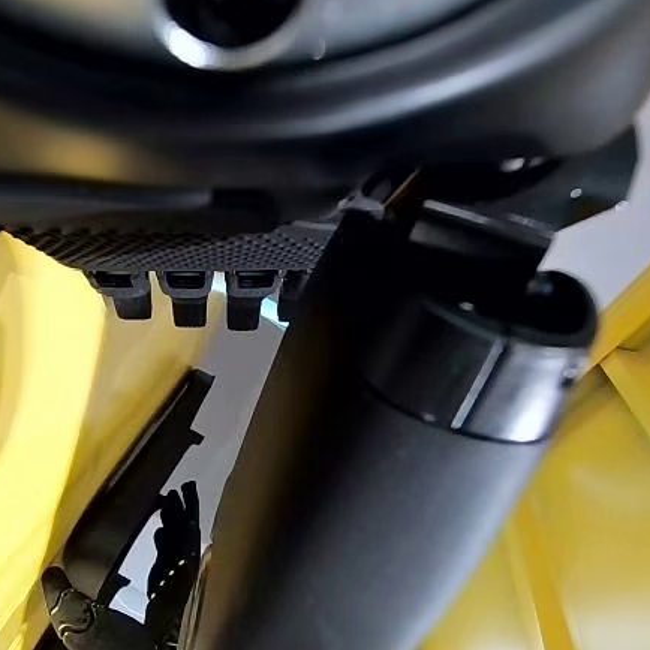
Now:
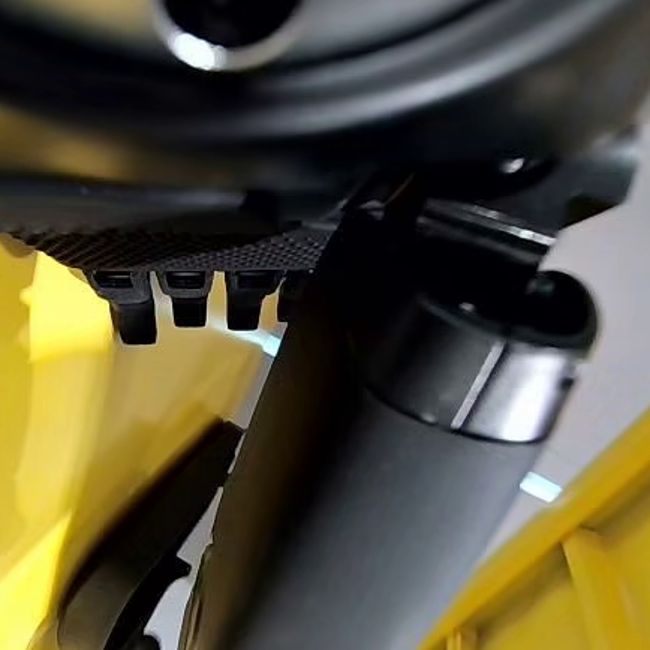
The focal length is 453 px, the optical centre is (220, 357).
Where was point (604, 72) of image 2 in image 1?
on the gripper
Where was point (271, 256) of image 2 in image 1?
on the gripper
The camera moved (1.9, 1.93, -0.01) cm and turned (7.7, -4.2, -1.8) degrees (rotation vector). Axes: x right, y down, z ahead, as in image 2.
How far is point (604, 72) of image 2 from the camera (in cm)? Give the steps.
In image 1: it moves with the camera, so can't triangulate
Depth by eye ≈ 4.0 cm
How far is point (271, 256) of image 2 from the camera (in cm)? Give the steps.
In image 1: it moves with the camera, so can't triangulate
Depth by eye ≈ 9.5 cm
